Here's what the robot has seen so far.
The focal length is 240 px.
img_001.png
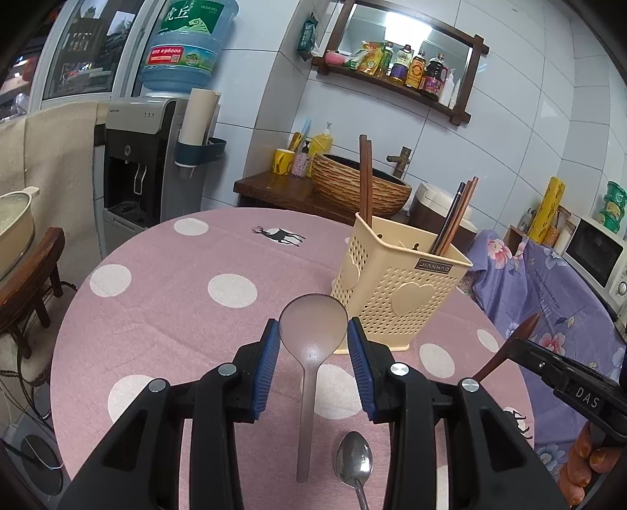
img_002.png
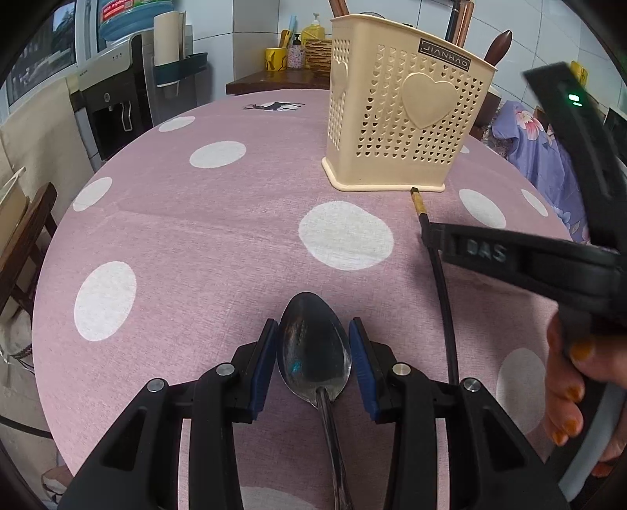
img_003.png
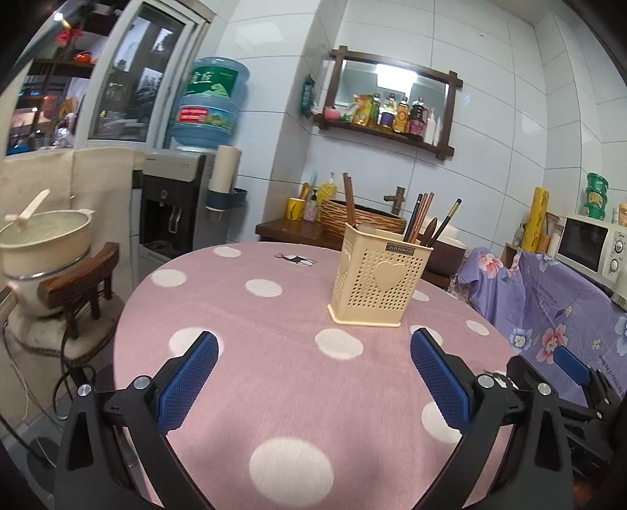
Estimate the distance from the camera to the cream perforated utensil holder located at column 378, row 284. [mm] 369 mm.
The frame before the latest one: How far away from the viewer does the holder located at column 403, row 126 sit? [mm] 164 mm.
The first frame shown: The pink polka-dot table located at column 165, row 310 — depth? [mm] 247 mm.
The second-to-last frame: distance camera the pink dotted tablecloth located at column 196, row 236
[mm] 168 mm.
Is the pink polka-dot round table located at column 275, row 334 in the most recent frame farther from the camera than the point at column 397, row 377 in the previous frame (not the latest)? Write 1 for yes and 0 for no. 1
